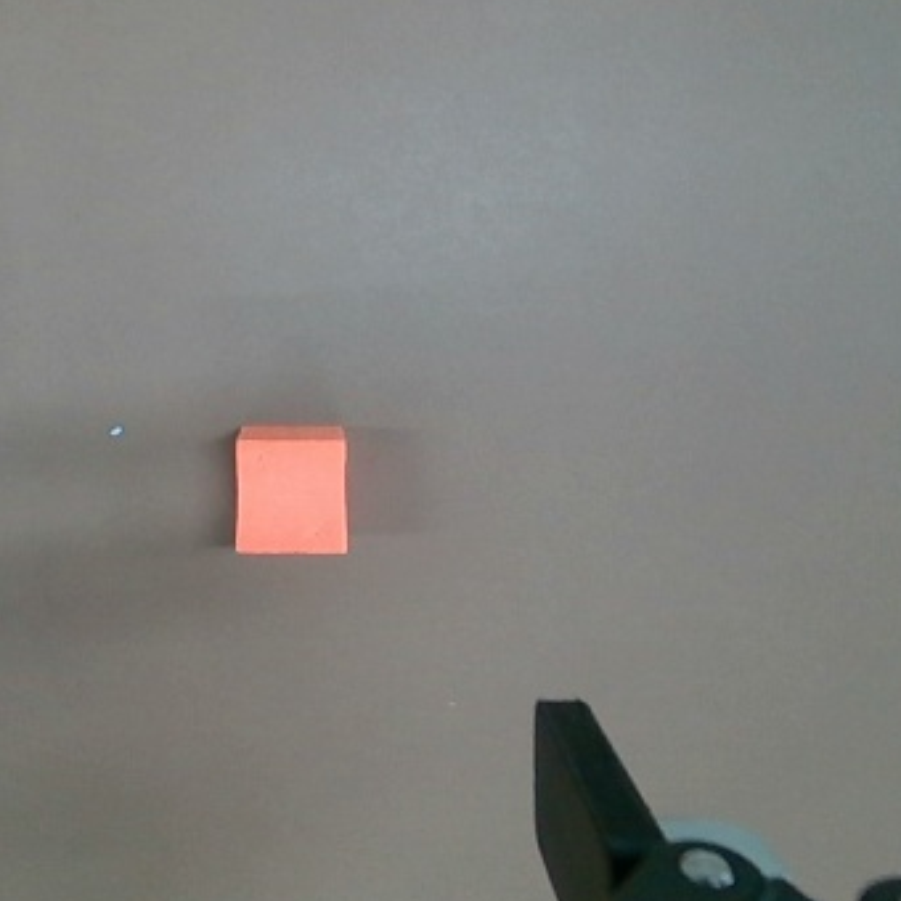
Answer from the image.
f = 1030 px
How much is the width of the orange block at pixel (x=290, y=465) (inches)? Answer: around 2.3 in
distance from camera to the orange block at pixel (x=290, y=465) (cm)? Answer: around 55.5 cm
